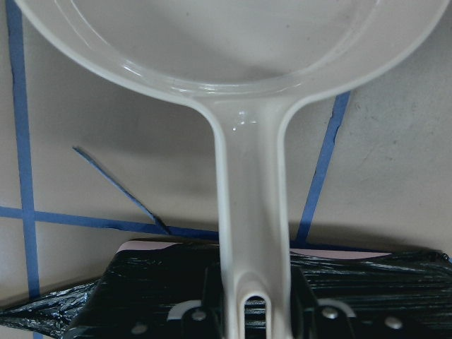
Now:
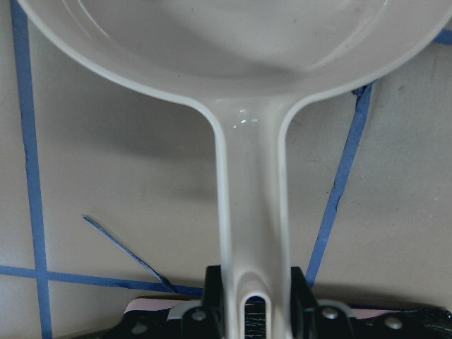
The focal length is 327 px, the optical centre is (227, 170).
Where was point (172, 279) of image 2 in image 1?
[166, 219]
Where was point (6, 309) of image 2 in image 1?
out of view
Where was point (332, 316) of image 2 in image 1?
on the gripper
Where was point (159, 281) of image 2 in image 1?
[153, 221]
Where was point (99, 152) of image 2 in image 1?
[91, 76]
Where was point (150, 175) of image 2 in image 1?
[144, 102]
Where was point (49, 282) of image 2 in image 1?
[37, 223]
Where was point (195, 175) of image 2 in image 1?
hidden
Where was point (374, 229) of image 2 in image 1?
[372, 164]
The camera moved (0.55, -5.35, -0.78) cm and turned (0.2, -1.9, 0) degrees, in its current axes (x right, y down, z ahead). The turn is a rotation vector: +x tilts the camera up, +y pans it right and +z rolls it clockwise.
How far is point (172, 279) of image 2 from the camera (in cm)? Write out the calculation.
In image 1: (166, 219)
Lens distortion: small
Without the rotation = (166, 219) rotated by (-0.2, 1.9, 0) degrees = (177, 220)
Shift in y = 220 - 279 = -59 px
Pixels from centre = 220 - 170 = 50 px
Depth = (focal length · move down - pixels from centre · move ahead) / shift = (327 · (-5.35) - 50 · (-0.78)) / (-59) = (-1749.45 - (-39)) / (-59) = -1710.45 / (-59) = 29.0 cm
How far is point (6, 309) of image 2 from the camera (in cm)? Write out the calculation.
In image 1: out of view, so can't triangulate
Depth by eye ≈ 30.0 cm
